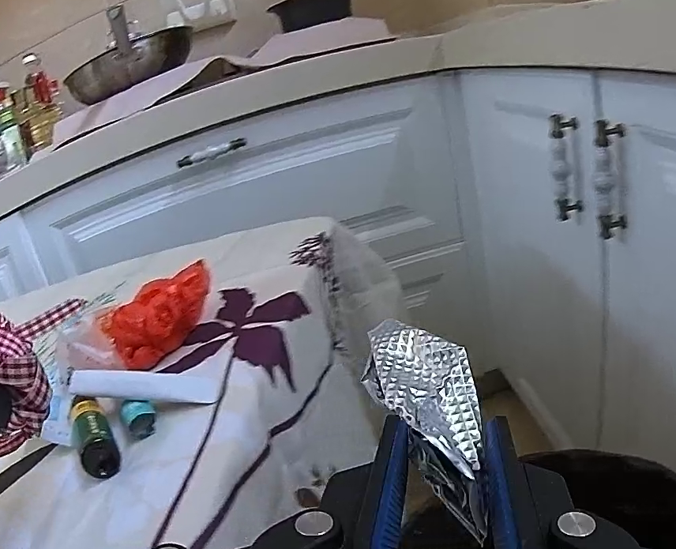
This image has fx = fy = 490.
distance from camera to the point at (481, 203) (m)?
Depth: 0.830 m.

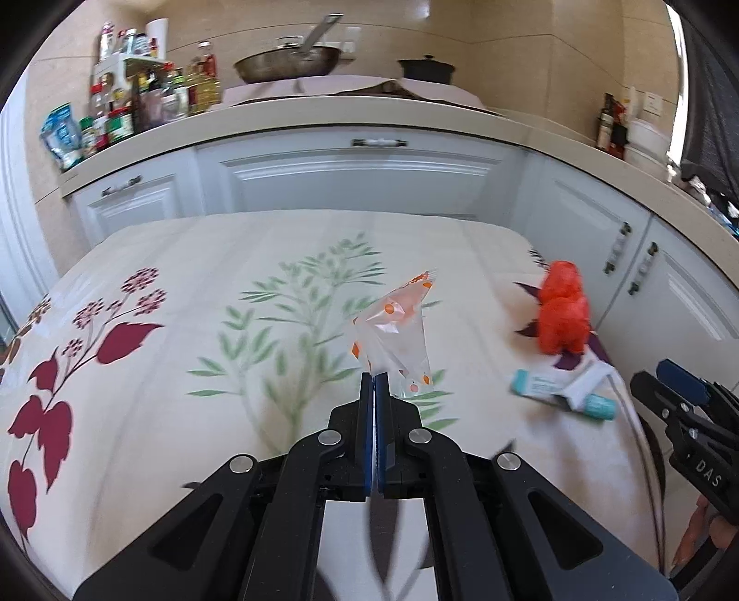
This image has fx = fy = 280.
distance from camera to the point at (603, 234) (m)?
Depth: 0.441 m.

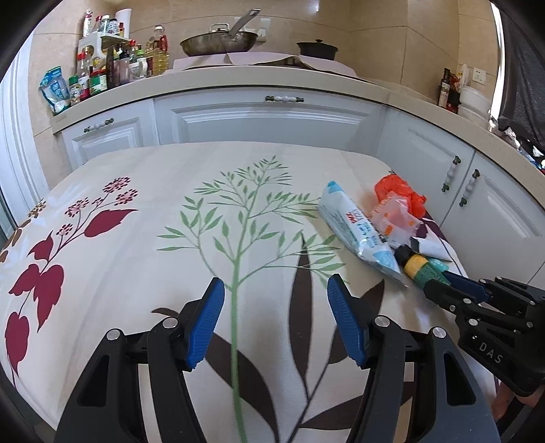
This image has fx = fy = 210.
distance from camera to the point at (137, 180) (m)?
Depth: 0.286 m.

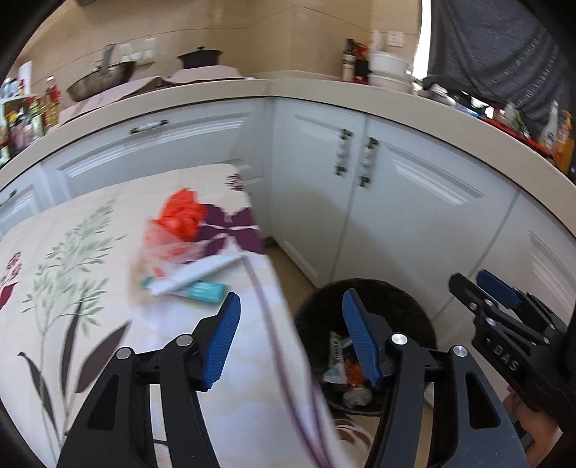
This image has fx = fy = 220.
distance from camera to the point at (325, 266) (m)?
Depth: 0.759 m.

